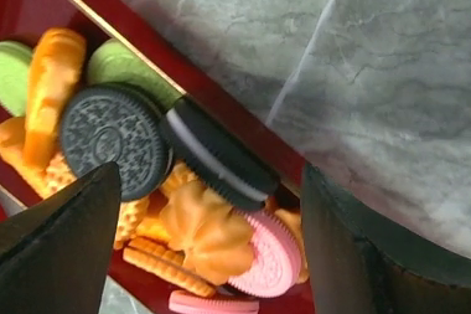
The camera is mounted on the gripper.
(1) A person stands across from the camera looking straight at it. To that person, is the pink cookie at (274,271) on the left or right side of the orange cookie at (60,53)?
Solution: left
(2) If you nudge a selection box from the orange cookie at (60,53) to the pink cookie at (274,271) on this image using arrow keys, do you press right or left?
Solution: right
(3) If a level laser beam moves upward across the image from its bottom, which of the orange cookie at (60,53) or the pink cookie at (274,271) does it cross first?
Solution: the pink cookie
